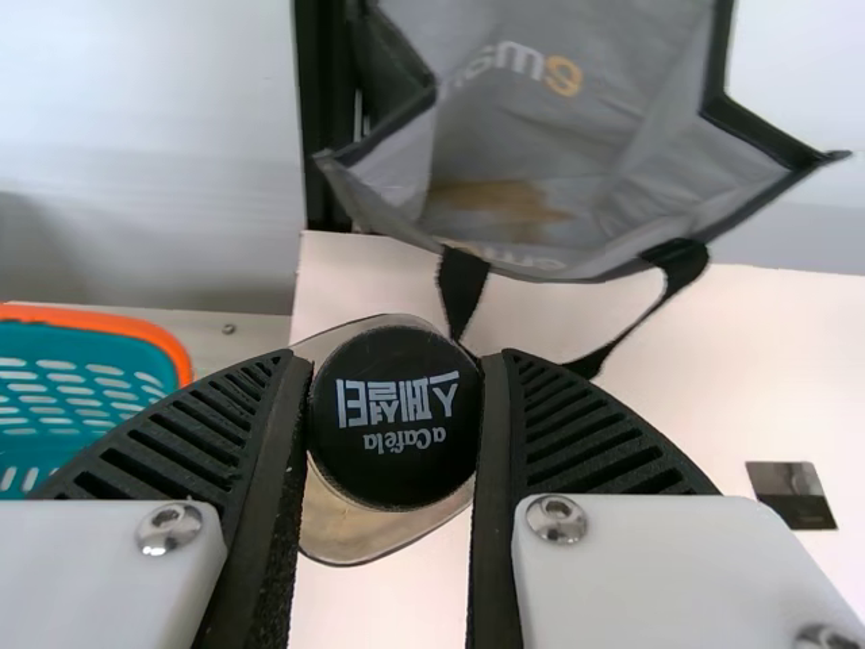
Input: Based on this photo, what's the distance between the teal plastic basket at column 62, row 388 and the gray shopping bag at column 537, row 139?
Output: Roughly 19.7 inches.
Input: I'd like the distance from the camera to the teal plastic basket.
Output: It's 15.8 inches away.
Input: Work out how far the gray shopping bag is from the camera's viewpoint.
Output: Close to 22.7 inches.
